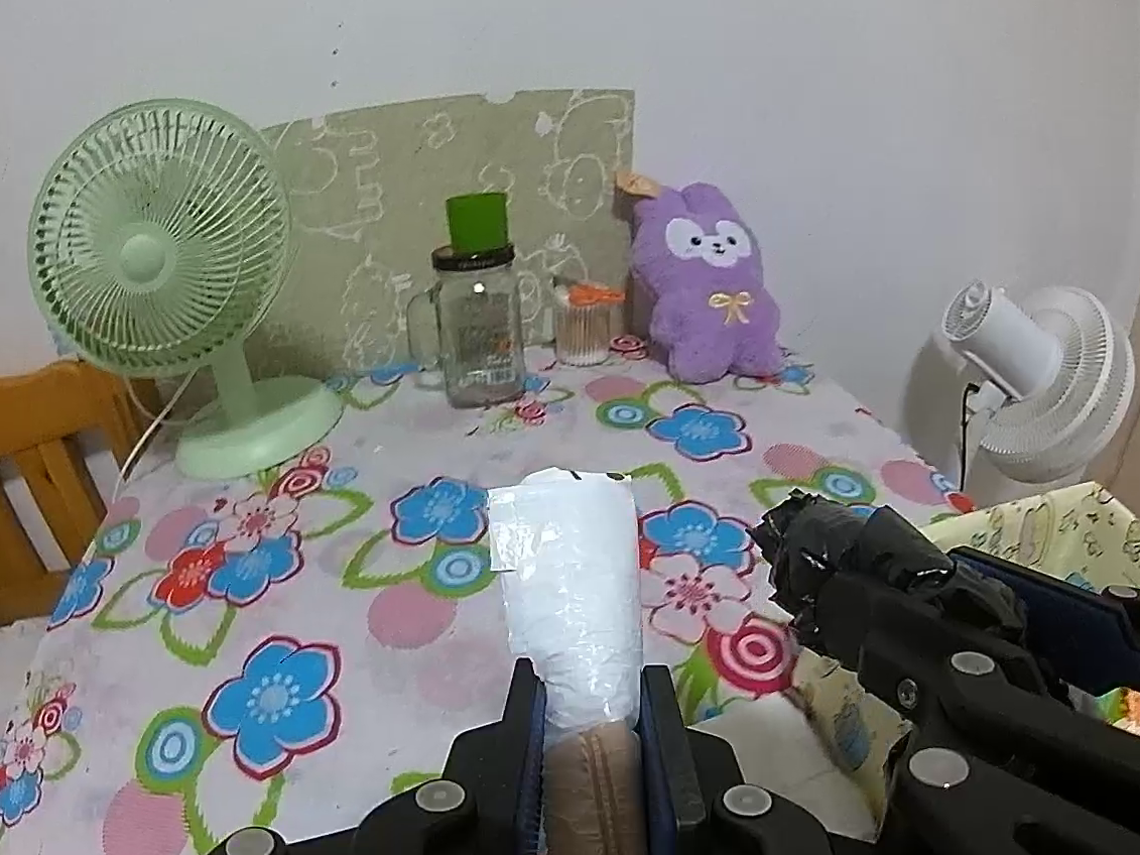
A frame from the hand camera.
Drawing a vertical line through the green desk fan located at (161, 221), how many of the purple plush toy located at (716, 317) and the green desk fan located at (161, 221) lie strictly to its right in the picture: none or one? One
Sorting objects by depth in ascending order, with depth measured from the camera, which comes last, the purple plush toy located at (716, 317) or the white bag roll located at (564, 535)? The purple plush toy
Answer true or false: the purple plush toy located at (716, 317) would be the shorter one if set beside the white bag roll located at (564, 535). False
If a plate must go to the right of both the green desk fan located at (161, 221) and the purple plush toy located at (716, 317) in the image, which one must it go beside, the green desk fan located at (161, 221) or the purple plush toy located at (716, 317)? The purple plush toy
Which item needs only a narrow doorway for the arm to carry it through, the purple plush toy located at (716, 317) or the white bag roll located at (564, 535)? The white bag roll
